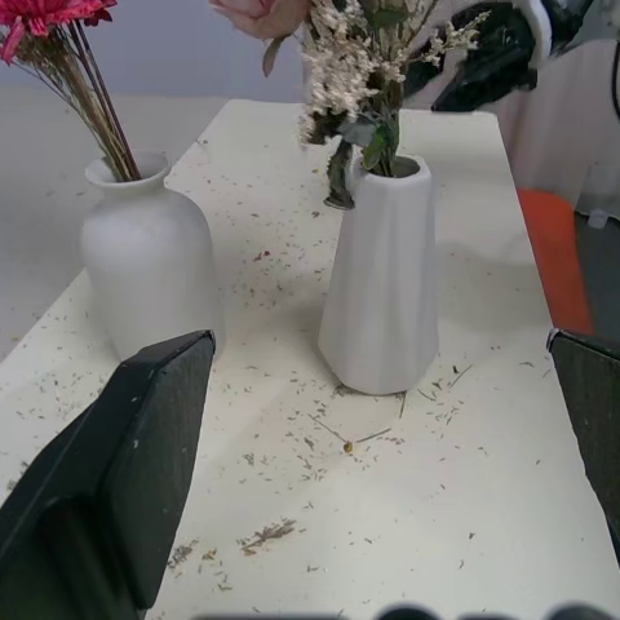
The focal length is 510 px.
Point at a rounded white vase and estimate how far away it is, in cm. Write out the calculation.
Pixel: (145, 264)
Edges: (84, 266), (210, 245)
Size in the image = √((210 - 84)² + (266 - 245)²) = 128 px
True size ≈ 7.0 cm
Depth = focal length × true size / size in the image = 510 × 7.0 / 128 = 27.9 cm
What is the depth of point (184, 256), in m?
0.286
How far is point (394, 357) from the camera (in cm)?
29.9
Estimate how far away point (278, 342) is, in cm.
35.5
